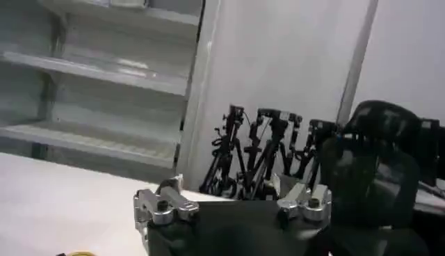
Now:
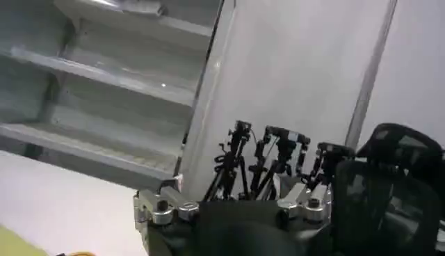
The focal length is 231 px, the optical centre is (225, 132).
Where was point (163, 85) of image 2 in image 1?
[155, 75]
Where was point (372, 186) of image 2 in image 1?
[357, 159]
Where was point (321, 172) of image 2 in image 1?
[313, 148]
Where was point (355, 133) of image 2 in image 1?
[347, 106]
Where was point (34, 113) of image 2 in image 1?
[34, 112]
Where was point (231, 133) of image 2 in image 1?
[225, 118]
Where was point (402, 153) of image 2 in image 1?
[384, 127]
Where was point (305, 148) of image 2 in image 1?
[297, 126]
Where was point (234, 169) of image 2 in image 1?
[230, 152]
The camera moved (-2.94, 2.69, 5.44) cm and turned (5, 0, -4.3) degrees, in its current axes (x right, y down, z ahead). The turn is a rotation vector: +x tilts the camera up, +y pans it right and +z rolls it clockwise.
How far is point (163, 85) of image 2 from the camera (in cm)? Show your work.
Same point in image 1: (155, 75)
Lens distortion: small
Corrected for the turn = (155, 75) rotated by (-5, 0, 4.3) degrees = (160, 91)
Shift in y = 91 - 85 = 6 px, too small to triangulate
Depth by eye ≈ 144.0 cm
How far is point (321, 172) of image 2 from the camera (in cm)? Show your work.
Same point in image 1: (313, 148)
Lens distortion: small
Corrected for the turn = (313, 148) rotated by (-5, 0, 4.3) degrees = (312, 175)
Shift in x = 312 - 321 = -9 px, too small to triangulate
Depth by eye ≈ 136.7 cm
